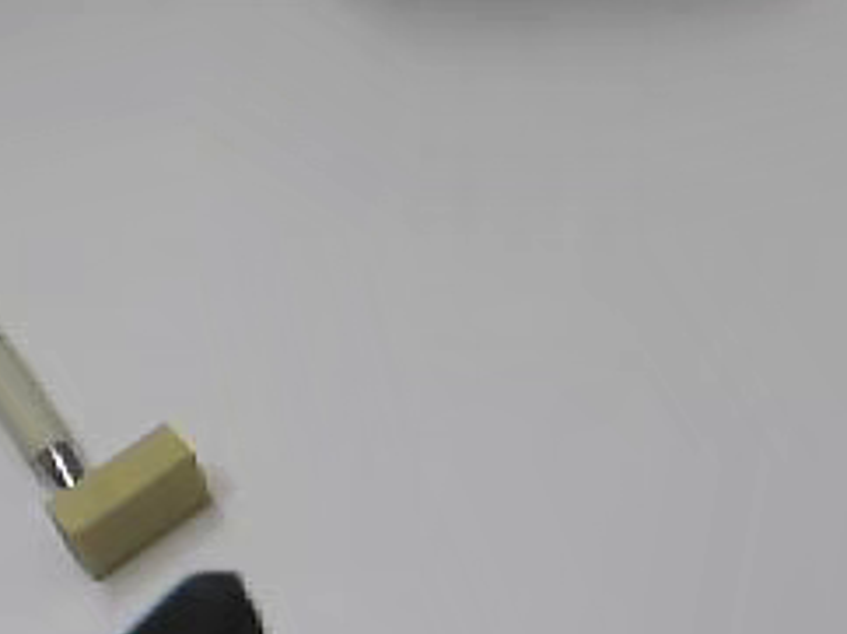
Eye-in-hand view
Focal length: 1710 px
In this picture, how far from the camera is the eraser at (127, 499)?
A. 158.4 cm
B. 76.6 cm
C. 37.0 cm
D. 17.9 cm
C

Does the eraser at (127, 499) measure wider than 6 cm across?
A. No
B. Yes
A

